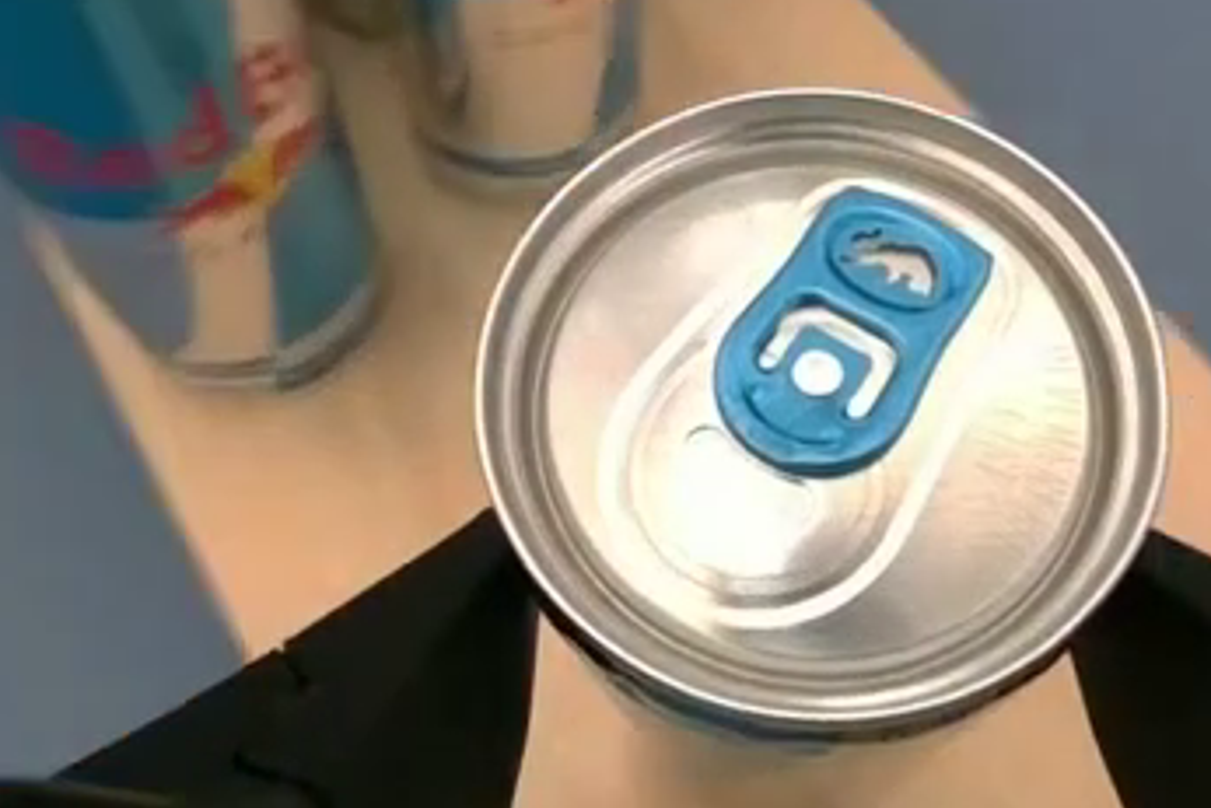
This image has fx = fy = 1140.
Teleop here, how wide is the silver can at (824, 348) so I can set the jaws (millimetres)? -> About 55 mm.
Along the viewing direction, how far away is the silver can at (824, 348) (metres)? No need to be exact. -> About 0.09 m.
